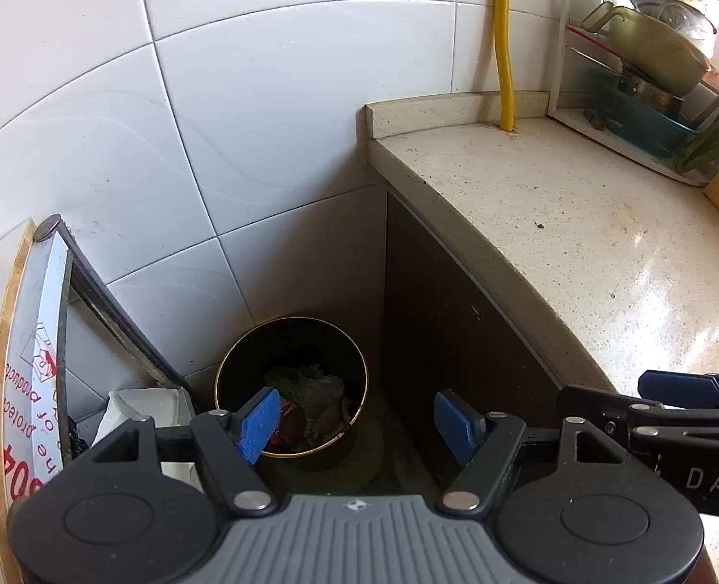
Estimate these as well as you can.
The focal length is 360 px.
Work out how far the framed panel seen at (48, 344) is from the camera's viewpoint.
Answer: 6.5 in
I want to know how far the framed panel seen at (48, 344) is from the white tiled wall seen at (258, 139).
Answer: 10.8 in
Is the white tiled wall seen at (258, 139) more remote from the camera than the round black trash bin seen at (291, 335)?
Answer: no
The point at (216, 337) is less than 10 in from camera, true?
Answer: no
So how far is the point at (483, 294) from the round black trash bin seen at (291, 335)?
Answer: 12.6 in
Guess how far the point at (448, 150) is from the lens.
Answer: 13.9 in
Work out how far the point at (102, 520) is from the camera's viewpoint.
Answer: 1.6 in
